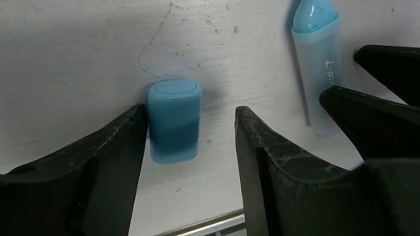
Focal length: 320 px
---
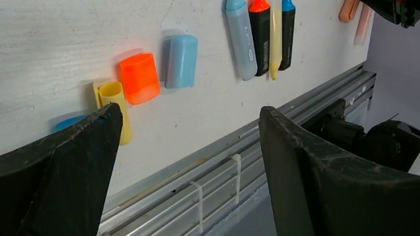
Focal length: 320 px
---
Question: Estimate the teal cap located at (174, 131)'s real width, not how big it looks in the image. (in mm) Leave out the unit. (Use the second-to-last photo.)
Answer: 22

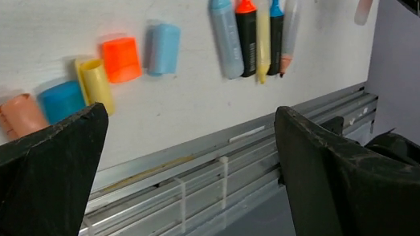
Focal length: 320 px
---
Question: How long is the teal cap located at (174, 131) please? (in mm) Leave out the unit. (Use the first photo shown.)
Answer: 39

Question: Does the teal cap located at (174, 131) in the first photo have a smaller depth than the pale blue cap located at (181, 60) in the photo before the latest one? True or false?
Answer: true

